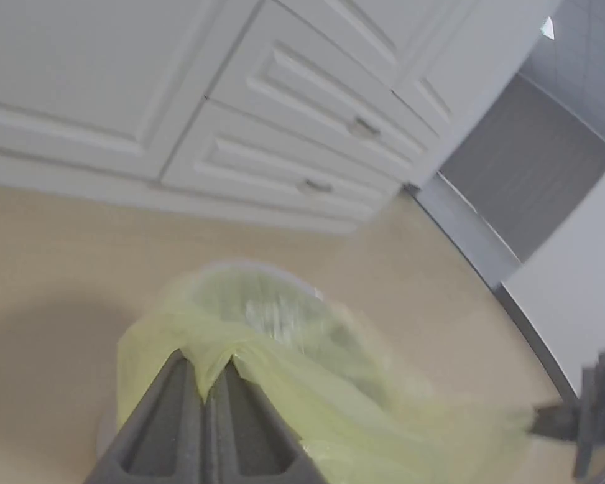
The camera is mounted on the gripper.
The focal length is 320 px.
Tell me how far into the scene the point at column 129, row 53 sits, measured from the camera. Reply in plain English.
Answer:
From the lens, the point at column 129, row 53 is about 33.1 centimetres away.
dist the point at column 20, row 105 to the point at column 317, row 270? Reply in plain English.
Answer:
The point at column 317, row 270 lies at a distance from the point at column 20, row 105 of about 75.7 centimetres.
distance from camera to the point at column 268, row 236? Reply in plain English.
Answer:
From the lens, the point at column 268, row 236 is about 83.4 centimetres away.
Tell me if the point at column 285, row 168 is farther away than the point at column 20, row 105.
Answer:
Yes.
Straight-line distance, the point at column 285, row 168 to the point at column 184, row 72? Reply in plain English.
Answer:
A straight line from the point at column 285, row 168 to the point at column 184, row 72 would be 33.1 centimetres long.
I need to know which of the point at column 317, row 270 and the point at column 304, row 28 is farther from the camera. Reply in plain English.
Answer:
Between the point at column 317, row 270 and the point at column 304, row 28, the one lying at greater depth is the point at column 317, row 270.
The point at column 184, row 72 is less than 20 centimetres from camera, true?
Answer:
No.
